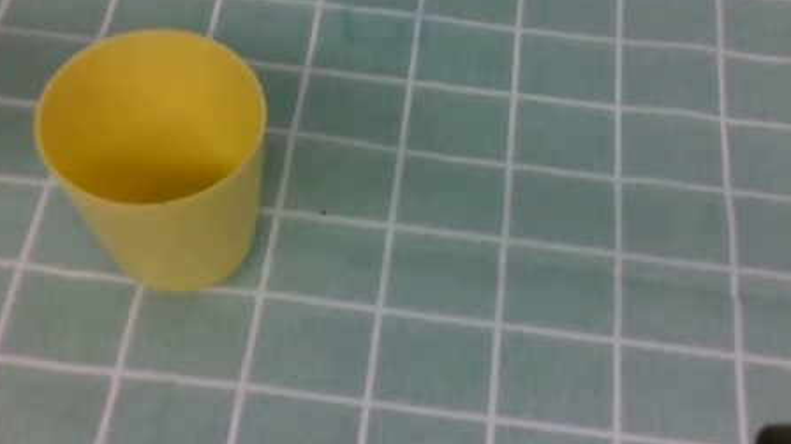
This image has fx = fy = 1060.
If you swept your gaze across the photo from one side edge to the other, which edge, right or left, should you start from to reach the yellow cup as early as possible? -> left
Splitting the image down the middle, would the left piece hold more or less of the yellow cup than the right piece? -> more
